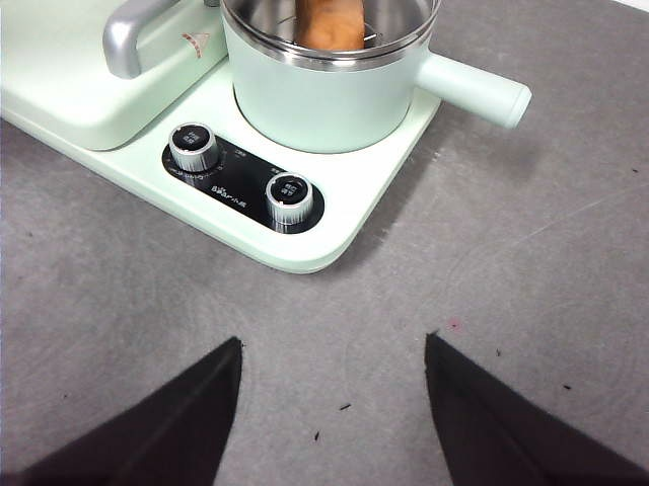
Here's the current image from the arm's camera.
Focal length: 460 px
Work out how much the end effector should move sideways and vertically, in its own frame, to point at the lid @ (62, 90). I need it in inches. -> left 7.8 inches, up 2.1 inches
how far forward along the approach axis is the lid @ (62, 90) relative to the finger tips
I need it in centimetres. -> 24.9 centimetres
